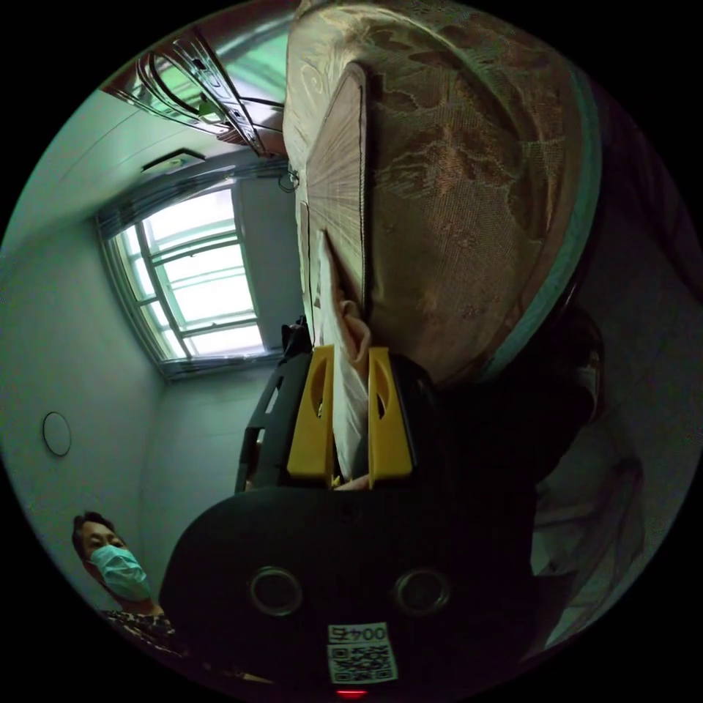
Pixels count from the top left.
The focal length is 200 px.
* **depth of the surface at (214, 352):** 3076 millimetres
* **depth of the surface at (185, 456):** 2144 millimetres
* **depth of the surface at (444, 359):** 233 millimetres
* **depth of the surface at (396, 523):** 42 millimetres
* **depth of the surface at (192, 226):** 1706 millimetres
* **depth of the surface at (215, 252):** 2040 millimetres
